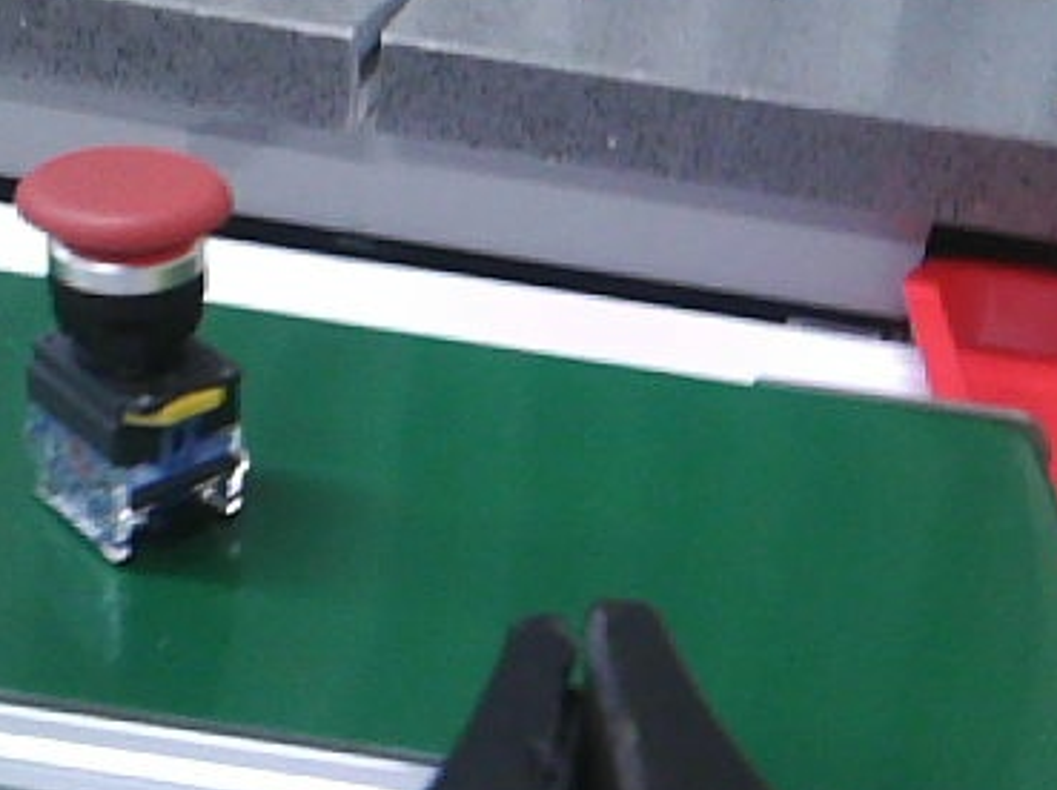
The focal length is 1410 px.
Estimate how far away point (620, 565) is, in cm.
30.1
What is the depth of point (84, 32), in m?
0.517
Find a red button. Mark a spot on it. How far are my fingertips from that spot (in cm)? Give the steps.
Where the fingertips would meet: pixel (611, 722), depth ≈ 11.7 cm
Red button: pixel (130, 204), depth ≈ 25.7 cm
Forward = object depth - fingertip depth = 25.7 - 11.7 = 14.0 cm
Right of the fingertips ≈ -8.4 cm
Down from the fingertips ≈ -5.6 cm
Straight-line distance = √(forward² + right² + down²) = √(14.0² + (-8.4)² + (-5.6)²) = 17.3 cm
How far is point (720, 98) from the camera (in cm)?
50.8
